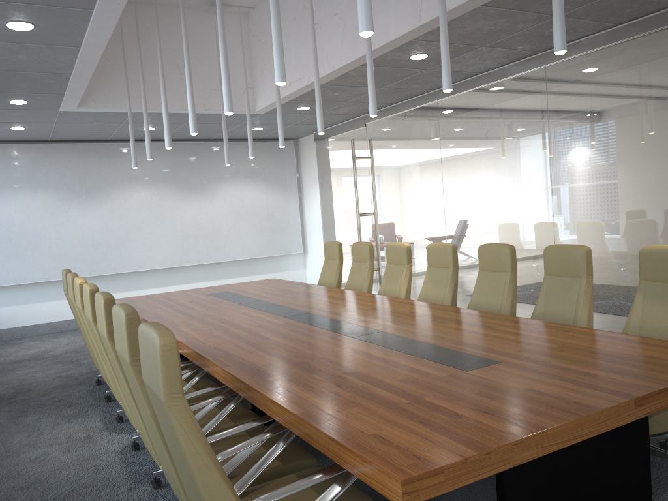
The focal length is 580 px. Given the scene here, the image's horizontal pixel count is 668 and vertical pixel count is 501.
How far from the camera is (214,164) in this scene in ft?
39.0

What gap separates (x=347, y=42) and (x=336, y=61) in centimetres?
31

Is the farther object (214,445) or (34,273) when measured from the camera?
(34,273)

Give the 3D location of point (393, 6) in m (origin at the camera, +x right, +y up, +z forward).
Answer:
(0.59, 2.42, 5.74)

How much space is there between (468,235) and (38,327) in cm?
783

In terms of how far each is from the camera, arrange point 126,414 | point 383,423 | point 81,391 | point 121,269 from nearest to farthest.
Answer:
point 383,423 < point 126,414 < point 81,391 < point 121,269

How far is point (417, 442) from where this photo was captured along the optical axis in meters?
2.25

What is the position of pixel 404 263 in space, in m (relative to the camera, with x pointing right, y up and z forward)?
(0.82, -0.15, 6.68)

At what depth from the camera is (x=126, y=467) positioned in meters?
4.41

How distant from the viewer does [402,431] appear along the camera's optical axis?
237 centimetres

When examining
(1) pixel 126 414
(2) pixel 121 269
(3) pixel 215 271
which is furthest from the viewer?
(3) pixel 215 271

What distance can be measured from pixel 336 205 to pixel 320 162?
1.07m

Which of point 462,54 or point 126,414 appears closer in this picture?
point 126,414

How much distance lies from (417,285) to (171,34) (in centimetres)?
538

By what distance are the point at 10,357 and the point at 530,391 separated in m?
8.42

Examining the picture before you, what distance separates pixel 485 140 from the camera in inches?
308

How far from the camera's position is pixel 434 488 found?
2.02 meters

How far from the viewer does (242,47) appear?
7.63 metres

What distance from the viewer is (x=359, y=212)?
10.8 meters

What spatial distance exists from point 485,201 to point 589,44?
7.83 ft

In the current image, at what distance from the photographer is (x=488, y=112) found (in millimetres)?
7707

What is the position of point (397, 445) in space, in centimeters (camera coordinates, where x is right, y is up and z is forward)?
(25, -75, 223)

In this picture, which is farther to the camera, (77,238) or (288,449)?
(77,238)
